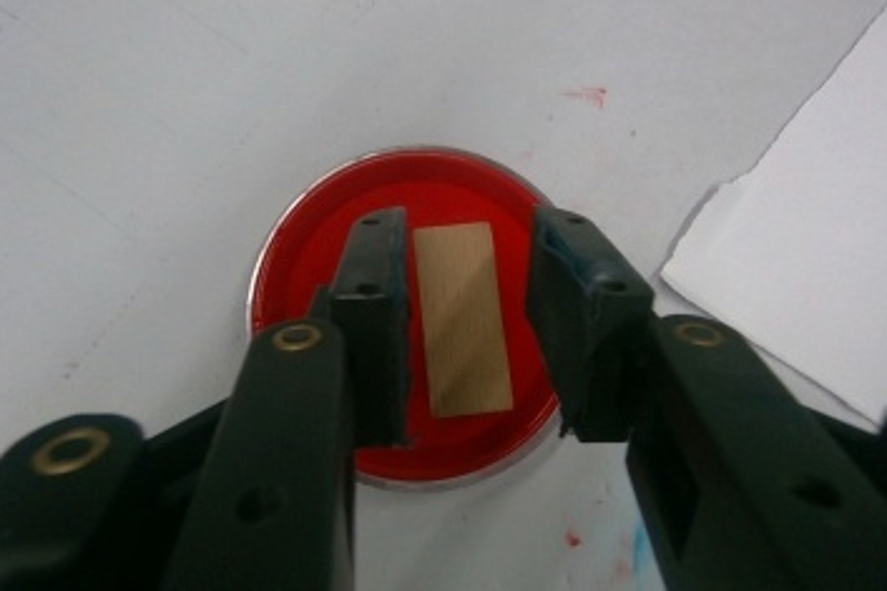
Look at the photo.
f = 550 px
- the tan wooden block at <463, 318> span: 3 cm
